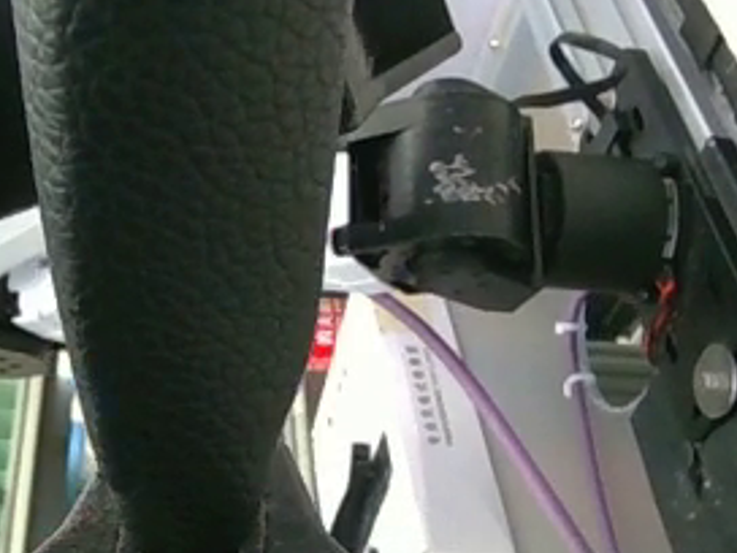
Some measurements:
(1) The surface at (489, 185) and the surface at (142, 294): distance? Measure in m. Just the number.
Solution: 0.368
(2) How far is the surface at (608, 280) from the surface at (353, 380)? Measure in m. Just the number.
Solution: 0.364
(3) Ranking the surface at (608, 280) and the surface at (318, 123) by distance from the camera, which comes out farther?
Solution: surface at (608, 280)
(4) Which lies at a shorter distance from the camera: the surface at (142, 294) or the surface at (383, 359)?
Solution: surface at (142, 294)
(5) Can you see whether the surface at (134, 315) or the surface at (353, 380) is farther from the camera?
Solution: surface at (353, 380)
(6) Straight-line distance, the surface at (383, 359) to the surface at (318, 123)? Measure in m. Just the number.
Solution: 0.675
(7) If I'm looking through this camera, how far away is the surface at (489, 185)? Measure in m. Just the number.
Solution: 0.443
